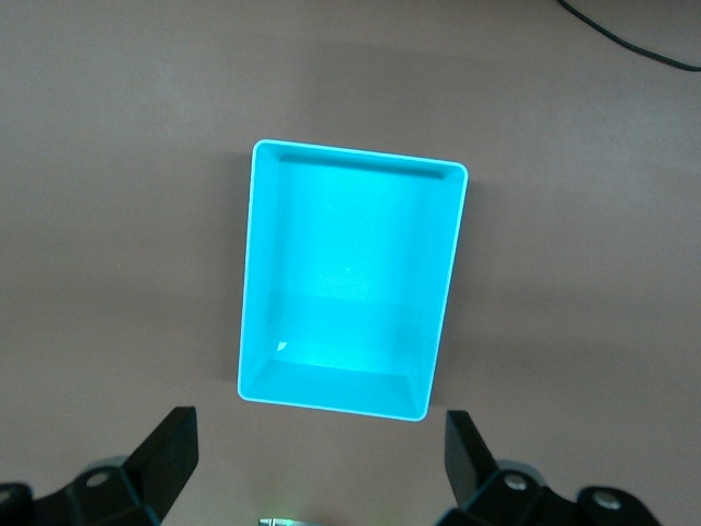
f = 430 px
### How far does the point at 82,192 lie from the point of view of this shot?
Its depth is about 588 mm.

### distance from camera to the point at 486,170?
The depth is 561 mm.

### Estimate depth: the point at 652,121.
Depth: 541 mm.

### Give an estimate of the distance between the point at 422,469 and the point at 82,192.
~645 mm

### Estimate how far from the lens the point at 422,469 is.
Close to 656 mm.

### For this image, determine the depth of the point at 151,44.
The depth is 545 mm.

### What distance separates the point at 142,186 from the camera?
I'd say 583 mm.

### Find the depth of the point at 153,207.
That's 588 mm.

